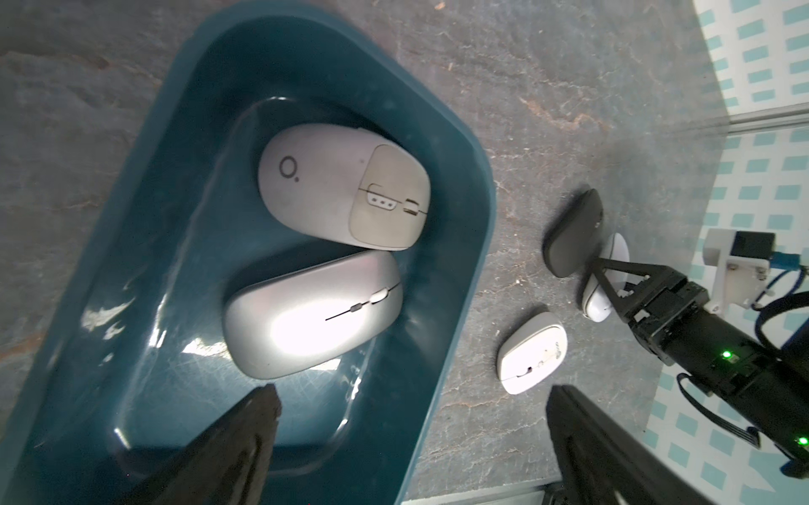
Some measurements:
How far forward is the black mouse at (574, 237), measured from the fingertips along where the gripper points?

About 217 millimetres

How far left or right should I steer the arm to line up with the black mouse at (574, 237)?

Right 182 millimetres

what's the side-to-side gap from the fingers to the silver mouse at (299, 318)

Left 62 millimetres

how far is the silver mouse at (299, 318) in front of gripper along the direction its pointing

About 64 millimetres

